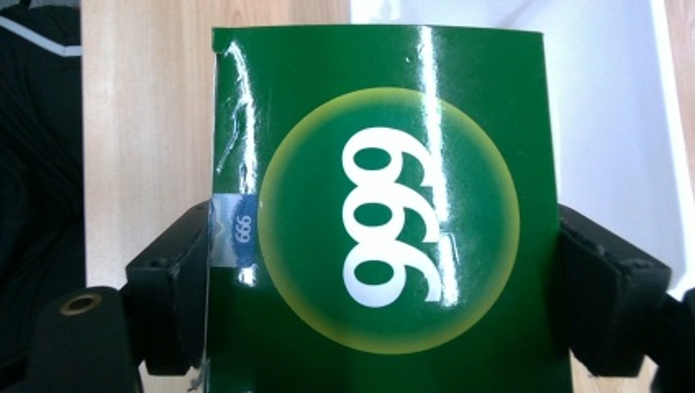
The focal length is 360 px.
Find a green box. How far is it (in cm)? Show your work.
Position in the image: (387, 282)
Edges: (211, 209), (555, 207)
Apparent size = √((555 − 211)² + (209 − 207)²) = 344 px
True size ≈ 7.7 cm
Depth = focal length × true size / apparent size = 360 × 7.7 / 344 = 8.1 cm
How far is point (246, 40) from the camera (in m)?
0.080
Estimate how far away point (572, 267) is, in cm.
7.6
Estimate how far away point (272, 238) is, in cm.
7.7
